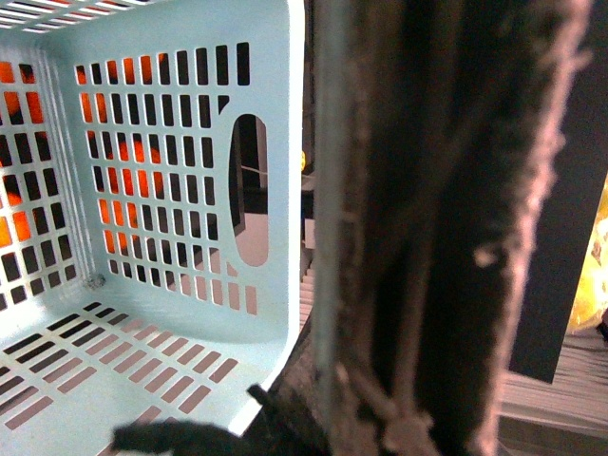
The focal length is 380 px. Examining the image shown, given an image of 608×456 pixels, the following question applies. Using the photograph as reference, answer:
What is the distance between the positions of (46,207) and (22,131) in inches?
2.26

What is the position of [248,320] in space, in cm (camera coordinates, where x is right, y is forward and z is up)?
(-4.5, 30.7, -7.1)

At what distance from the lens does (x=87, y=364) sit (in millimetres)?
276

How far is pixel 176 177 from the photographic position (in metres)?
0.313

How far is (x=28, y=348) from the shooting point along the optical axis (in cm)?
28.4

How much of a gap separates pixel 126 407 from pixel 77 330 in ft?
0.314

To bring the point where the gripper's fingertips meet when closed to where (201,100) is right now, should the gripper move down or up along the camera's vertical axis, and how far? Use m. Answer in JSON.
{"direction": "up", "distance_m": 0.124}

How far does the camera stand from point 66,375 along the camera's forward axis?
26.6 centimetres

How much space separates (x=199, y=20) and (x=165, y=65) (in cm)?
7.3

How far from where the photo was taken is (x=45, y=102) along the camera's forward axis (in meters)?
0.301

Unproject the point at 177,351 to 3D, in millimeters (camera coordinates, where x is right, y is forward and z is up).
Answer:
(-98, 294, -93)

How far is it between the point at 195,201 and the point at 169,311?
100 millimetres

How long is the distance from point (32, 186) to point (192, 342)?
0.560 feet

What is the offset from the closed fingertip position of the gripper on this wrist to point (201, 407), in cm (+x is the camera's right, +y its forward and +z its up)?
(-7.6, 14.5, -9.3)

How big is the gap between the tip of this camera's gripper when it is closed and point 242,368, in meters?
0.201

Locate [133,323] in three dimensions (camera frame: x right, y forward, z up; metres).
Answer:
(-0.142, 0.314, -0.075)

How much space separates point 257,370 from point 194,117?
7.40 inches

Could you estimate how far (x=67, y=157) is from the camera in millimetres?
303

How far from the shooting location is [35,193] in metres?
0.288

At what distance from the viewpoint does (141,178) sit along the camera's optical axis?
1.019 feet

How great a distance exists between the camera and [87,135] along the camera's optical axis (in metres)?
0.304
